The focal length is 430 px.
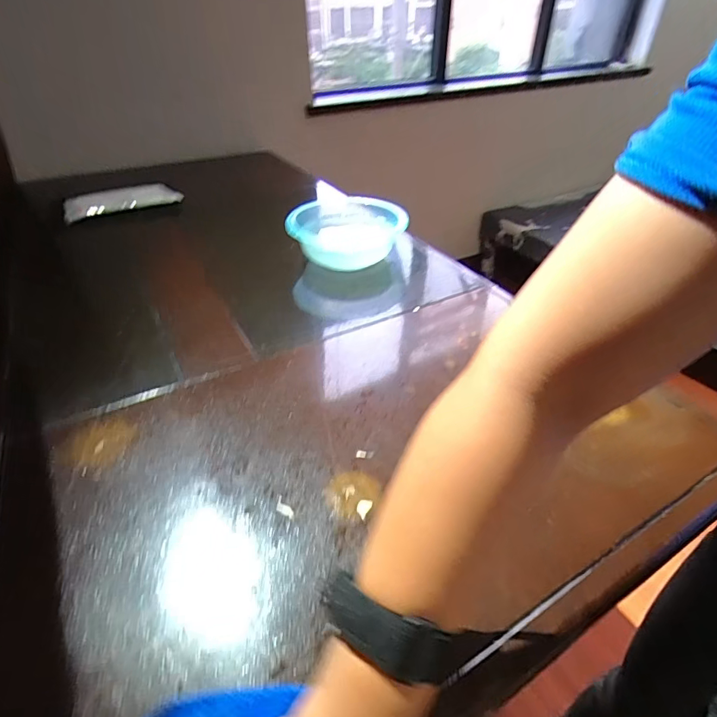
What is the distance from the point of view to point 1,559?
0.401 metres

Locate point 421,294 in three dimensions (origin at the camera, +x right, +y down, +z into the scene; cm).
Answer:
(10.9, -11.1, 74.4)

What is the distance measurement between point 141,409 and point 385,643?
1.243ft

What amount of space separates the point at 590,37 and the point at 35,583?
2357mm

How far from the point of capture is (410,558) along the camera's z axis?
20.2 centimetres

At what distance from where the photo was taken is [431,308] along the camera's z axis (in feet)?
2.085

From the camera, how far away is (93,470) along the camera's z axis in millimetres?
407

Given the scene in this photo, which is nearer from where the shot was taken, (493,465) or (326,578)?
(493,465)

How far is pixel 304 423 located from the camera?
46.2cm

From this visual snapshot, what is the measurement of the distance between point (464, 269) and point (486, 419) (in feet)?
1.937

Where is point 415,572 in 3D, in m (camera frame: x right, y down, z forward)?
(0.026, 0.099, 0.201)

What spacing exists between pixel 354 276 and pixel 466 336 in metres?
0.239

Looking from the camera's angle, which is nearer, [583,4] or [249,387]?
[249,387]

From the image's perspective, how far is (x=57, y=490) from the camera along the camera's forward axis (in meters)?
0.386

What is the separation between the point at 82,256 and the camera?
77.6 centimetres

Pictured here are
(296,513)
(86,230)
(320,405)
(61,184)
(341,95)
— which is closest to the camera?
(296,513)

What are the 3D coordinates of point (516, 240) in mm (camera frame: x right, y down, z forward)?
(632, -473, 1734)

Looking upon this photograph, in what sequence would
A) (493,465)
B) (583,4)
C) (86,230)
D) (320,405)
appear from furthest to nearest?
(583,4)
(86,230)
(320,405)
(493,465)

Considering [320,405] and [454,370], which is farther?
[454,370]

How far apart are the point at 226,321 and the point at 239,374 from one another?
134 millimetres

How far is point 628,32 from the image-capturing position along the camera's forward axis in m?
1.748

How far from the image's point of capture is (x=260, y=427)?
18.02 inches

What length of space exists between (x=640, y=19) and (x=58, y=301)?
7.450 feet
